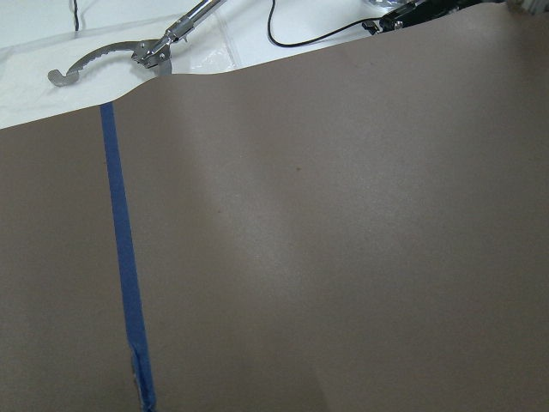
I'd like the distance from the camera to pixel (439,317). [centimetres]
21.4
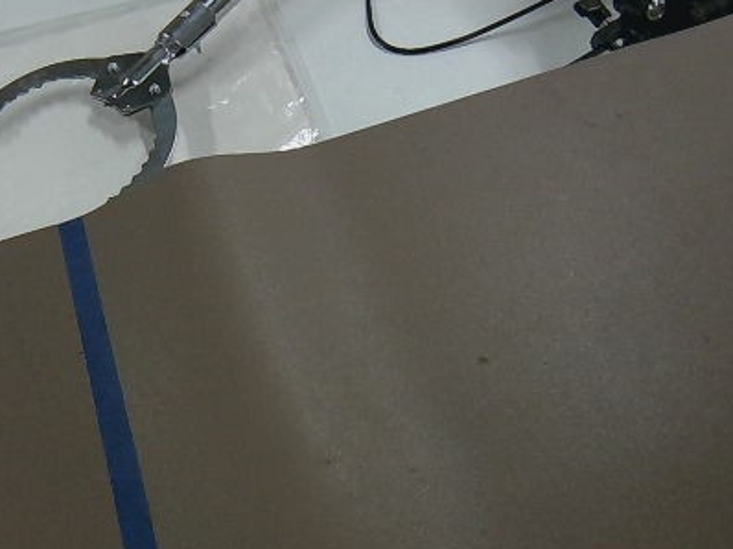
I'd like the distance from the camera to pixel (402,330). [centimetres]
29.2
